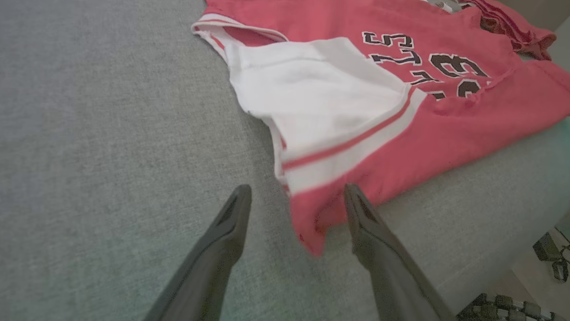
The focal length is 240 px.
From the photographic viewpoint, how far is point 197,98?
15.1cm

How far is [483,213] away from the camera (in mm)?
169

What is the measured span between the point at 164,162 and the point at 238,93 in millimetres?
61

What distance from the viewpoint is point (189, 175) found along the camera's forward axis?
125mm

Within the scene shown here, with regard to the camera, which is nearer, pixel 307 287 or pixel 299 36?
pixel 307 287

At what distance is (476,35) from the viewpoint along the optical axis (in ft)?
1.00

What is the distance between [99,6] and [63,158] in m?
0.14

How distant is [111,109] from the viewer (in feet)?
0.44

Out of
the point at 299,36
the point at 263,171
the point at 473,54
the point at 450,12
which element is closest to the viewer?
the point at 263,171

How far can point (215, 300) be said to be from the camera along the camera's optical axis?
0.07 metres

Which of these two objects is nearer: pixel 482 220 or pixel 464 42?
pixel 482 220

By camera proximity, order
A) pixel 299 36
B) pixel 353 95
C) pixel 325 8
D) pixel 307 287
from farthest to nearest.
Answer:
1. pixel 325 8
2. pixel 299 36
3. pixel 353 95
4. pixel 307 287

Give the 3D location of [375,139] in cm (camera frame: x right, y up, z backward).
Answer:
(5.3, 1.2, -14.0)

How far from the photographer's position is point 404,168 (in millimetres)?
146

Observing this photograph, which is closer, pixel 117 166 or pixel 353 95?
pixel 117 166

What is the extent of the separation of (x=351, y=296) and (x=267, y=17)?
0.706ft

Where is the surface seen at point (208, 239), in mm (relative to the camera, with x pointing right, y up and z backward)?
(-24, -25, -75)

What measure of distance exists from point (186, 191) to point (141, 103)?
6.1 centimetres

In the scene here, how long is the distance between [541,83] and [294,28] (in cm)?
30.8

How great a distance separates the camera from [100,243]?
0.332 ft

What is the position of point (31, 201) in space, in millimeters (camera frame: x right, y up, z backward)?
(-109, -17, -103)

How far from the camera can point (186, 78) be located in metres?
0.16
